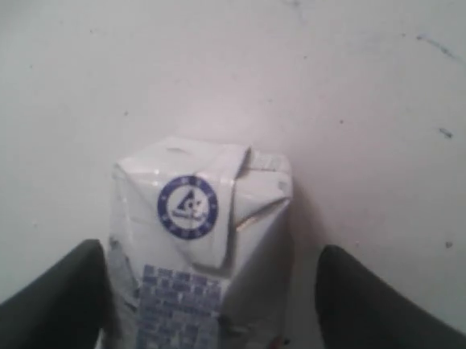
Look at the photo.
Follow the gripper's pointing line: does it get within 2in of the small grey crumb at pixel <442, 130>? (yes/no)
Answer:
no
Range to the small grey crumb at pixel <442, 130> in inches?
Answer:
4.6
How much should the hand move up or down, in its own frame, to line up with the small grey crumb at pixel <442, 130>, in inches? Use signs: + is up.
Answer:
1.7
